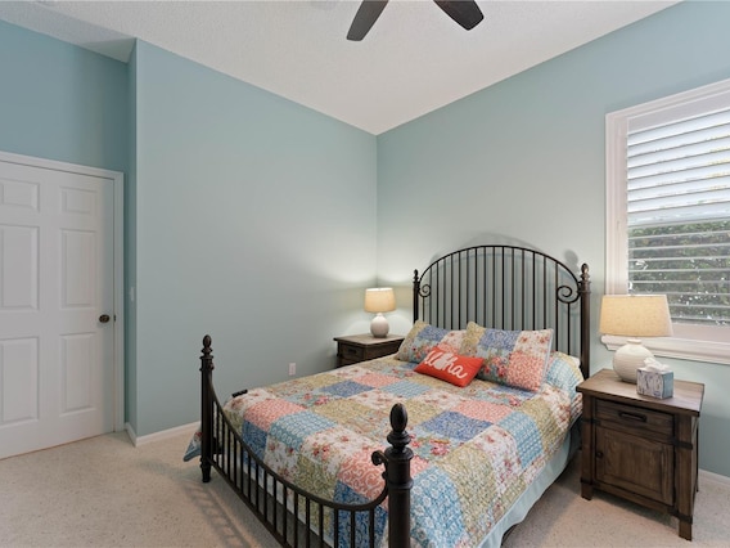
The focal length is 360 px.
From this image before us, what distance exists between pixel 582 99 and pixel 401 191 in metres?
1.90

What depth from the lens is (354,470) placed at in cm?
140

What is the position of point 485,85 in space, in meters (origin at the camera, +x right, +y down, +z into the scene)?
(1.09, -1.71, 3.30)

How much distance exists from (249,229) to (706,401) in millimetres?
3571

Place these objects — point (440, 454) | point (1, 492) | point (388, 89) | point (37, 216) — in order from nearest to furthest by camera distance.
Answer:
point (440, 454) < point (1, 492) < point (37, 216) < point (388, 89)

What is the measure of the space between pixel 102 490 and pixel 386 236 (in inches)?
130

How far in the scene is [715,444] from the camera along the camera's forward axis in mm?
2202

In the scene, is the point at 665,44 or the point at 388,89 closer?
the point at 665,44

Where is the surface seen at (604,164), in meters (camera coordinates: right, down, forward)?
(1.72, -0.79, 2.60)

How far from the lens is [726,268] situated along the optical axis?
213 cm

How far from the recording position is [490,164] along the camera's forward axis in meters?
3.29

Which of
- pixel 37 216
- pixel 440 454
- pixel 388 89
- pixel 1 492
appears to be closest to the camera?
pixel 440 454

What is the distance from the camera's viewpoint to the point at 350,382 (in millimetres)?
2462

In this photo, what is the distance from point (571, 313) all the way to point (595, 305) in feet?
0.60

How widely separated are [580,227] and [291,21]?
2.55 metres

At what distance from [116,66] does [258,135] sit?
1.21 m

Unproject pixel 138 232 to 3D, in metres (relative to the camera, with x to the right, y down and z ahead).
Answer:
(-1.70, -0.31, 2.74)

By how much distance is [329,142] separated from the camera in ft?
13.1

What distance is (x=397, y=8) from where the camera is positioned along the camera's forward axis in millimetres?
2352

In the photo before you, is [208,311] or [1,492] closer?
[1,492]

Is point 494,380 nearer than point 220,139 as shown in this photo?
Yes

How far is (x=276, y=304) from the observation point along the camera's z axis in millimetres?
3551

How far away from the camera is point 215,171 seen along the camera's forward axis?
3.14m
